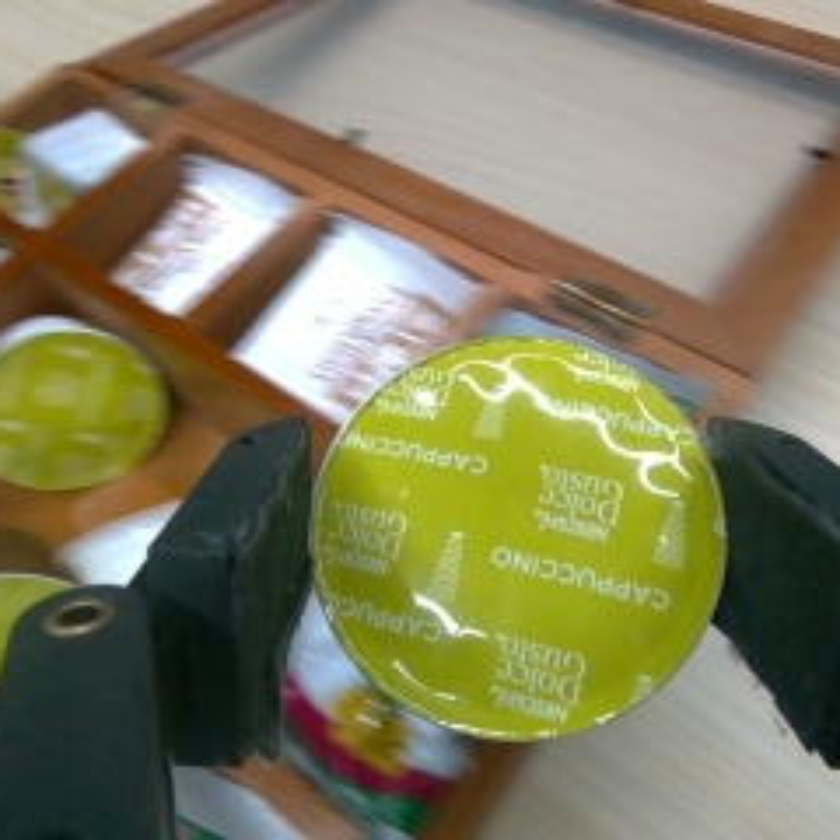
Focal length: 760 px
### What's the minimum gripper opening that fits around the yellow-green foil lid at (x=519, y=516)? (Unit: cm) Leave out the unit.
4.5

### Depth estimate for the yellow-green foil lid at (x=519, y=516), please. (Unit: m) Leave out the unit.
0.082

